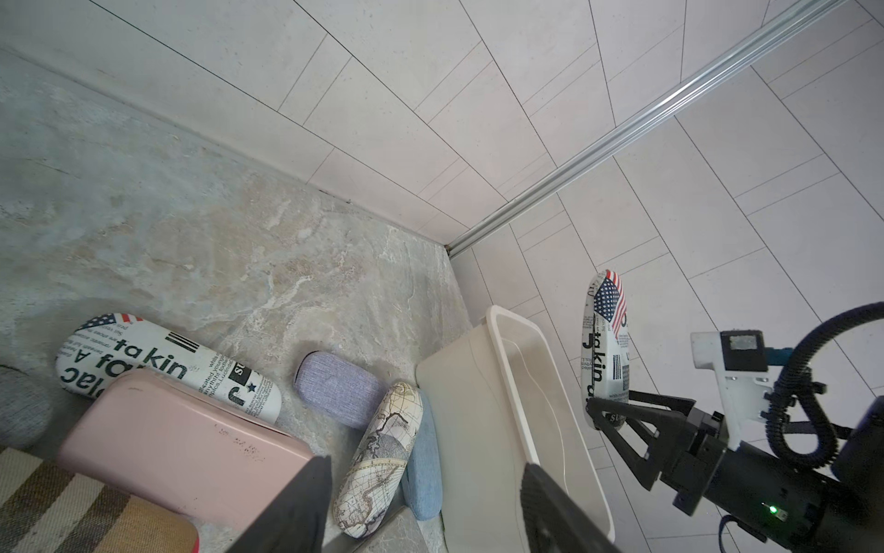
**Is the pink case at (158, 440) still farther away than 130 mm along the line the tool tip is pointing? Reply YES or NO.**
NO

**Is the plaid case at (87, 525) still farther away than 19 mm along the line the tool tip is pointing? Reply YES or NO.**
YES

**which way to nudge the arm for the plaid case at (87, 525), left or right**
left

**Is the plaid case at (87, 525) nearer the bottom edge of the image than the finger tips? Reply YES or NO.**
YES

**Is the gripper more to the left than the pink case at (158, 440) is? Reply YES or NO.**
NO

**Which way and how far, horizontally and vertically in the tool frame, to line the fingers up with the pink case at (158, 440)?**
left by 186 mm and down by 93 mm

